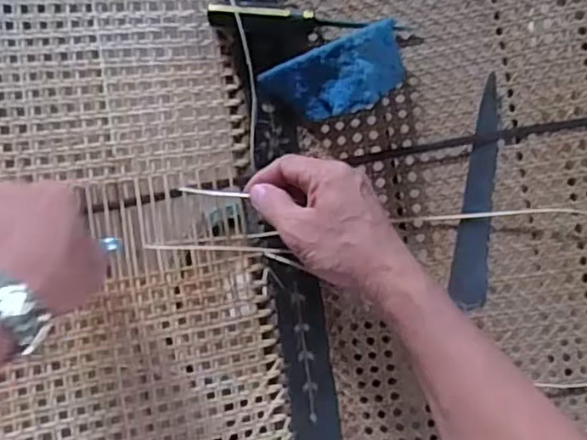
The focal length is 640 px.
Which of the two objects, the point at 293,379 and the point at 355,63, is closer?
the point at 355,63

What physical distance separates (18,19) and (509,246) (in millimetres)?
415

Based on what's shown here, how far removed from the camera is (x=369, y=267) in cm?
42.1

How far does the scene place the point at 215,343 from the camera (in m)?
0.518

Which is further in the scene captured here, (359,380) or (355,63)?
(359,380)

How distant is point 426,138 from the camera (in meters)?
0.508

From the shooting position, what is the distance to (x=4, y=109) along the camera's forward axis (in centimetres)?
47.7

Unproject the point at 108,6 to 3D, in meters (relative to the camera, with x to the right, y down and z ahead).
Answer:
(-0.146, -0.168, 0.508)

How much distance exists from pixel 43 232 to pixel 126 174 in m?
0.134

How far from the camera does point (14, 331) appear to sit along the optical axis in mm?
332

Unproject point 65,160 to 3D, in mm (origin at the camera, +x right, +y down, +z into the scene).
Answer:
(-172, -45, 490)

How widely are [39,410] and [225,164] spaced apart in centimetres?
23.3

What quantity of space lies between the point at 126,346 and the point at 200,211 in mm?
119

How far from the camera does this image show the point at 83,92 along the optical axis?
19.61 inches

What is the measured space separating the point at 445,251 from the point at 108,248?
0.859 feet

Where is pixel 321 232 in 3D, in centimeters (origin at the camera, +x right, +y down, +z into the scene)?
(1.9, 0.8, 43.3)

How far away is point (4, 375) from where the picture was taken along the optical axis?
1.523ft

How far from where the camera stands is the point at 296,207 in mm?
455

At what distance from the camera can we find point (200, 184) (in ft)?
1.712

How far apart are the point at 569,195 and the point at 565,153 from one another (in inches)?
1.33
